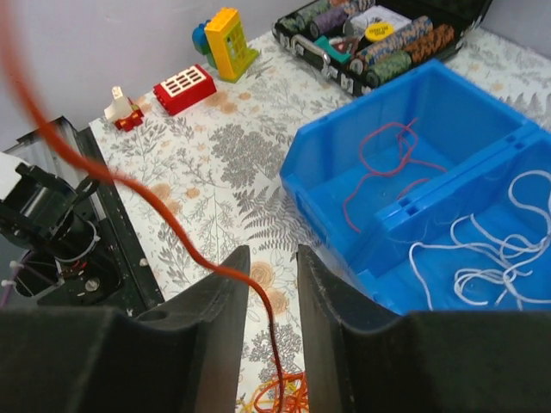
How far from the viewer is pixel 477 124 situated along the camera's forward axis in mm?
396

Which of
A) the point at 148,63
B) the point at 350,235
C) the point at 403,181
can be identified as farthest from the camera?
the point at 148,63

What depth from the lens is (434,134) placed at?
1.531 feet

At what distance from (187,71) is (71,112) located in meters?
0.250

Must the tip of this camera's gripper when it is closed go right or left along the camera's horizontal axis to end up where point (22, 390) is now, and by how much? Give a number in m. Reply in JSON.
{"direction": "left", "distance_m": 0.021}

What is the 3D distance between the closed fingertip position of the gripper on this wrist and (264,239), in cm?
30.1

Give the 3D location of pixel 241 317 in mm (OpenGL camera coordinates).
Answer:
(-11, -35, -112)

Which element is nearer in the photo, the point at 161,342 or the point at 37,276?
the point at 161,342

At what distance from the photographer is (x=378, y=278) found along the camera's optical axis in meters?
0.395

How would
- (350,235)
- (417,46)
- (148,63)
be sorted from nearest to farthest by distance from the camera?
(350,235)
(417,46)
(148,63)

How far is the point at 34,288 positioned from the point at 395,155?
0.546 metres

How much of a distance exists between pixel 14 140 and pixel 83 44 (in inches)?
9.10

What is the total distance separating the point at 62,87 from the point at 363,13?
23.17 inches

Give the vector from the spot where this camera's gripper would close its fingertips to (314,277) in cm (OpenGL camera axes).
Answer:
(1.3, -0.1, 4.6)

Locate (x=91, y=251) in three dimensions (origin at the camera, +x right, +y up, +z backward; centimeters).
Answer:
(-25.7, -5.8, -46.9)

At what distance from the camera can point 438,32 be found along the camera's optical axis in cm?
55.7

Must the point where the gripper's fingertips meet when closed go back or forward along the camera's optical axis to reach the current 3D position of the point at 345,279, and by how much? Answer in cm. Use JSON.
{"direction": "forward", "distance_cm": 25.4}

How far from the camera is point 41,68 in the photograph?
1.917ft

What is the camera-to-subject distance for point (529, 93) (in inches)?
20.25

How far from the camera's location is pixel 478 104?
38.3 centimetres

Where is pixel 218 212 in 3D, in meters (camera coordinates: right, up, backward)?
(-0.082, -0.003, -0.486)

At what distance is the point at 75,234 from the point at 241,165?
0.814ft

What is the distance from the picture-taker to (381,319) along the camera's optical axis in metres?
0.070

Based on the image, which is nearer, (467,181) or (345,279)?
(467,181)

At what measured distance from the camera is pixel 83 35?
586mm

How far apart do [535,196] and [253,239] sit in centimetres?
32.9

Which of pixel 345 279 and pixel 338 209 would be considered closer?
pixel 345 279
